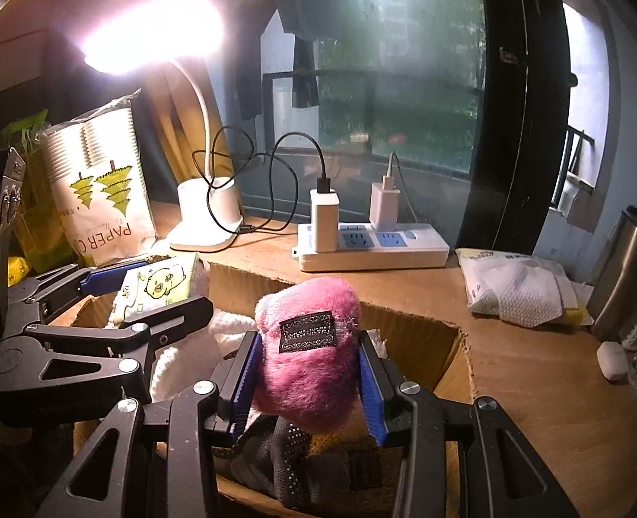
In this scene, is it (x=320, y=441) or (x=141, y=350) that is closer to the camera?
(x=141, y=350)

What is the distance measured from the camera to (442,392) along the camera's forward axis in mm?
149

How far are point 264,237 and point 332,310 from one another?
0.277 metres

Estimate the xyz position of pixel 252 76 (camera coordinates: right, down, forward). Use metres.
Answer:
(-0.116, -0.336, 0.394)

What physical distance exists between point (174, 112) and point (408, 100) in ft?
1.226

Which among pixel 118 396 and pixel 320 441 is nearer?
pixel 118 396

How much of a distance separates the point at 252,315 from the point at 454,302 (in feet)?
0.701

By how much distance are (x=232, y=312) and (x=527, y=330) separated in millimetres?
306

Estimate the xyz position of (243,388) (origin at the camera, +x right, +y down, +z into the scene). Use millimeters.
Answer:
(-25, 43, 79)

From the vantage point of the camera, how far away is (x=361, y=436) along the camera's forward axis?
4.77 inches

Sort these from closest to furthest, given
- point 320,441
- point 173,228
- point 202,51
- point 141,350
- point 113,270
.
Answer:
point 141,350 < point 320,441 < point 113,270 < point 202,51 < point 173,228

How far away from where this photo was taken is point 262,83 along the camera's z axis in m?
0.401

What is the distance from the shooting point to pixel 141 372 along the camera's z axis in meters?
0.075

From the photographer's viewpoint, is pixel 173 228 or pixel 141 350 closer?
pixel 141 350

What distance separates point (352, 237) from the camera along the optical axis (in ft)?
1.045

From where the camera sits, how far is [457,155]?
384 millimetres

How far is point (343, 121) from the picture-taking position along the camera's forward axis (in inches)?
16.35

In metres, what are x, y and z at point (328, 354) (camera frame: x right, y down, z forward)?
(0.004, 0.036, 0.097)

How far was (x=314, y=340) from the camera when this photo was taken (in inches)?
4.04

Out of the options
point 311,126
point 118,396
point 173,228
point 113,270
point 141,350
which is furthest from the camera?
point 311,126

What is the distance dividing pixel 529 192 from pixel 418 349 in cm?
35.0

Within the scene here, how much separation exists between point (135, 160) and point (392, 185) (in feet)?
1.104

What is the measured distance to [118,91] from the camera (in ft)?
0.918
